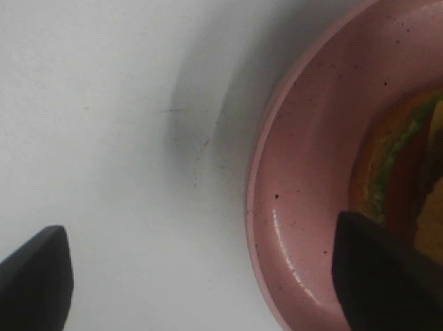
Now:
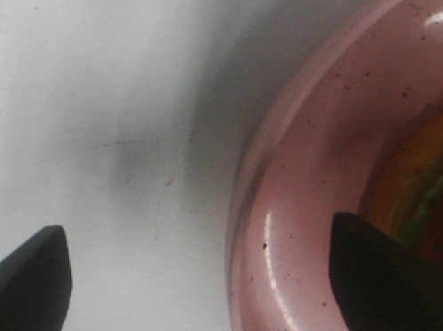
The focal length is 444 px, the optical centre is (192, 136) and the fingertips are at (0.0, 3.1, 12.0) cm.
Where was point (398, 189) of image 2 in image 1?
[375, 147]
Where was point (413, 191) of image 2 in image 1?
[385, 147]
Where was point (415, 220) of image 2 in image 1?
[385, 167]
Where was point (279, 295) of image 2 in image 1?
[287, 239]
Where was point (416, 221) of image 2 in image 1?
[386, 167]
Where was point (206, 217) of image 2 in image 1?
[232, 171]
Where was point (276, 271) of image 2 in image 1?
[285, 219]
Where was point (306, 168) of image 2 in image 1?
[310, 135]
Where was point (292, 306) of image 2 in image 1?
[297, 250]
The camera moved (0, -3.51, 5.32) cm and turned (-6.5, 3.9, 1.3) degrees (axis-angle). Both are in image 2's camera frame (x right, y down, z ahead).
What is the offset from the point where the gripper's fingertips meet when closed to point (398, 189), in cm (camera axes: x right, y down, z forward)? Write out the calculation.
Same point in image 1: (375, 147)
Lens distortion: small
With the camera's turn undone = (375, 147) rotated by (6.5, -3.9, -1.3) degrees = (341, 93)
Disparity in y = 93 - 189 = -96 px
Pixels from centre = 93 - 136 = -43 px
Depth = (focal length × move down - pixels from centre × move ahead) / disparity = (444 × (-3.51) - (-43) × 5.32) / (-96) = (-1558.44 - (-228.76)) / (-96) = -1329.68 / (-96) = 13.9 cm
Right of the camera = (x - centre x) × depth / focal length = (398 - 192) × 13.9 / 444 = 6.4 cm
Down from the camera = (y - centre y) × depth / focal length = (189 - 136) × 13.9 / 444 = 1.7 cm
From the fingertips = (right, down, depth) - fingertips = (6.4, 1.7, 13.9) - (0.0, 3.1, 12.0) = (6.4, -1.4, 1.9) cm
Between the fingers? no
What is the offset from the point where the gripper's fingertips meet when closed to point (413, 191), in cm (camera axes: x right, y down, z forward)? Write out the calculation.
Same point in image 1: (385, 147)
Lens distortion: small
With the camera's turn undone = (385, 147) rotated by (6.5, -3.9, -1.3) degrees = (350, 93)
Disparity in y = 93 - 191 = -98 px
Pixels from centre = 93 - 136 = -43 px
Depth = (focal length × move down - pixels from centre × move ahead) / disparity = (444 × (-3.51) - (-43) × 5.32) / (-98) = (-1558.44 - (-228.76)) / (-98) = -1329.68 / (-98) = 13.6 cm
Right of the camera = (x - centre x) × depth / focal length = (413 - 192) × 13.6 / 444 = 6.8 cm
Down from the camera = (y - centre y) × depth / focal length = (191 - 136) × 13.6 / 444 = 1.7 cm
From the fingertips = (right, down, depth) - fingertips = (6.8, 1.7, 13.6) - (0.0, 3.1, 12.0) = (6.8, -1.4, 1.6) cm
Between the fingers? no
